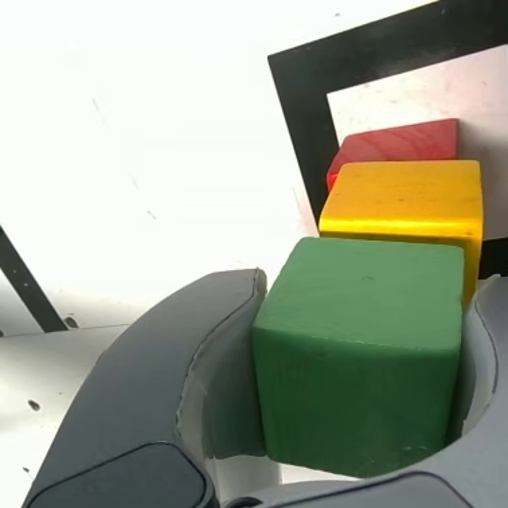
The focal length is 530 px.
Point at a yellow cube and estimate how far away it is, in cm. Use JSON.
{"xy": [382, 200], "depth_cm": 13.6}
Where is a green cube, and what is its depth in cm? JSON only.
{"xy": [358, 325], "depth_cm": 9.9}
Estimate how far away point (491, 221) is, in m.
0.204
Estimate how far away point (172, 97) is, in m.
0.210
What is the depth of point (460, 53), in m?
0.173
